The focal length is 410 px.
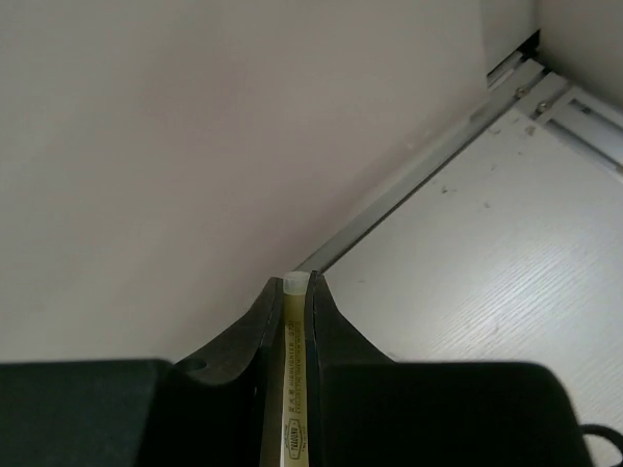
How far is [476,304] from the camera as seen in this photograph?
1.265ft

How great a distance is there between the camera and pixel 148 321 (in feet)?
1.323

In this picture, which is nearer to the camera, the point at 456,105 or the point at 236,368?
the point at 236,368

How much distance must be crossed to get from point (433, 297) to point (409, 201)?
108 mm

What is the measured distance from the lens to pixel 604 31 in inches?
14.12

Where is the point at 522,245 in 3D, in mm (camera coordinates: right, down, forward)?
(199, 12, 384)

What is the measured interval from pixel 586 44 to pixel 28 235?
1.629 ft

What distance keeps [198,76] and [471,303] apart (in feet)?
1.007

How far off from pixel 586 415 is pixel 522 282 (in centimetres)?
11.6

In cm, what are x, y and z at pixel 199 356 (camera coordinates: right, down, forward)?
(-2.2, 2.4, 7.9)

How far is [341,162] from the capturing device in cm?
39.0

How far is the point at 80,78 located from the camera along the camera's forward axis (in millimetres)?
214

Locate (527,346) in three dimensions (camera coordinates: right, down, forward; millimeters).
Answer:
(190, 100, 358)

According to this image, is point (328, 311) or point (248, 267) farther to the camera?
point (248, 267)

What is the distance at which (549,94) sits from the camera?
1.406 ft

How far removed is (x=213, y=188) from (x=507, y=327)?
28.4cm

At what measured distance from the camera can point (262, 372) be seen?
6.9cm

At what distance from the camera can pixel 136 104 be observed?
241mm

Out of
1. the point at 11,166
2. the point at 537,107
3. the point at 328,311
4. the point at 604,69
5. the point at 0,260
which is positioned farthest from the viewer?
the point at 537,107

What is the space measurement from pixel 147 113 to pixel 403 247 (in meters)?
0.283

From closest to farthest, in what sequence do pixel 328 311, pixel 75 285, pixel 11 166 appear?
pixel 328 311 → pixel 11 166 → pixel 75 285

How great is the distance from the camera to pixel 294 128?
32.6 centimetres
